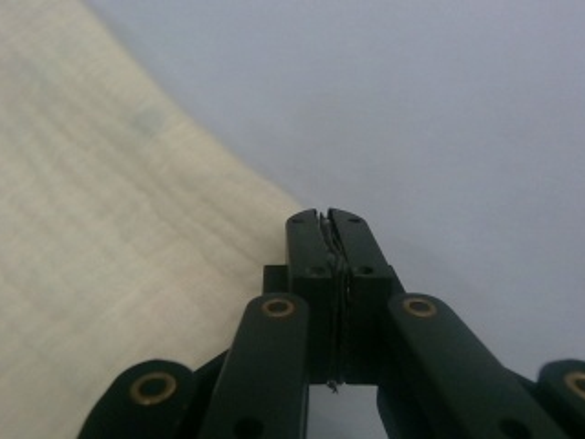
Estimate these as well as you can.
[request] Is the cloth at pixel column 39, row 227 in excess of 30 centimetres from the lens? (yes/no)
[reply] No
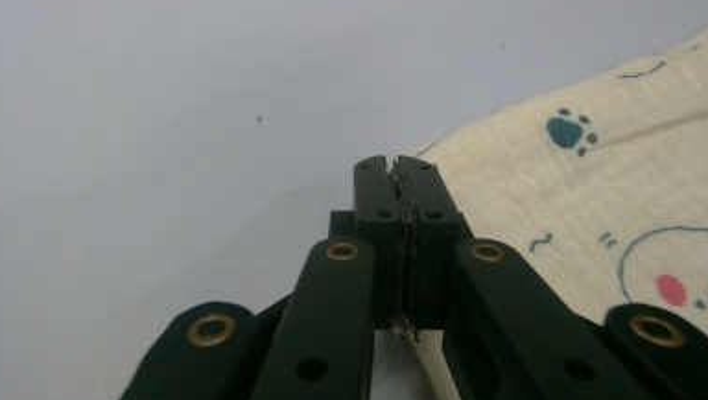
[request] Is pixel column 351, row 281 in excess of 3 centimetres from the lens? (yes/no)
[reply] Yes
